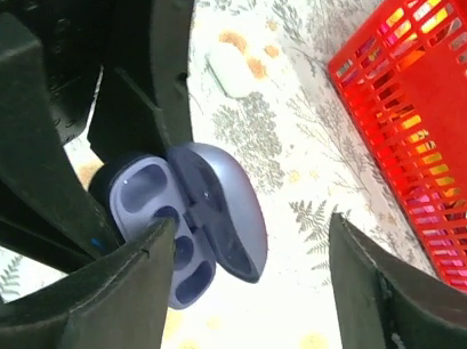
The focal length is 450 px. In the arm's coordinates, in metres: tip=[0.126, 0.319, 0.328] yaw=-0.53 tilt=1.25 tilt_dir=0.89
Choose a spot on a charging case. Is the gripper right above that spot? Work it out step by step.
Charging case: pixel (201, 188)
Spot straight below the gripper: (242, 232)
Error right in the image ≈ -0.015 m
Error up in the image ≈ 0.014 m
Image right, in the arm's axes = (cos(yaw), sin(yaw)) = (cos(-0.53), sin(-0.53)) = (0.863, -0.506)
Image up, in the arm's axes = (-sin(yaw), cos(yaw)) = (0.506, 0.863)
Move = error right * image right + error up * image up = -0.015 * (0.863, -0.506) + 0.014 * (0.506, 0.863) = (-0.006, 0.020) m
New position = tip + move = (0.126, 0.319) + (-0.006, 0.020) = (0.120, 0.339) m
Distance to move = sqrt((-0.006)^2 + 0.020^2) = 0.021 m
Lined up (within 0.02 m)? 0.021 >= 0.02, so no
